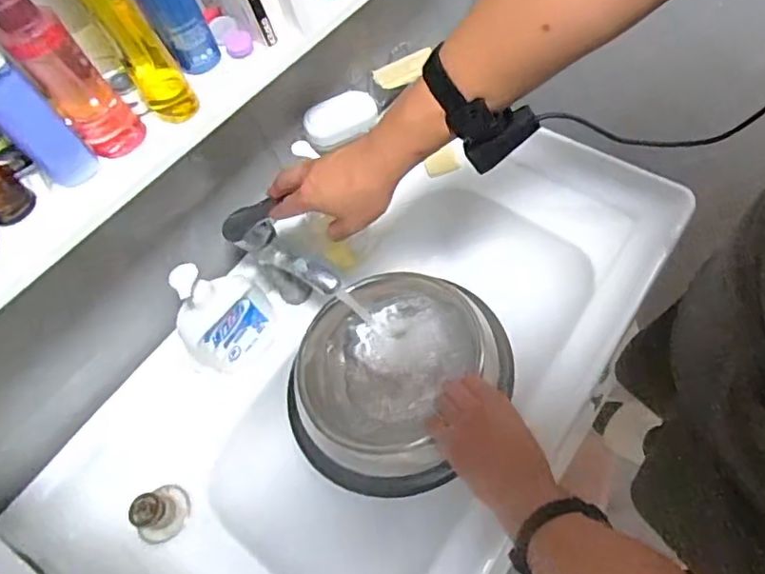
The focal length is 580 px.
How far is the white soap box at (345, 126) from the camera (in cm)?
74.0
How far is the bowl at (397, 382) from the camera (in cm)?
69.5
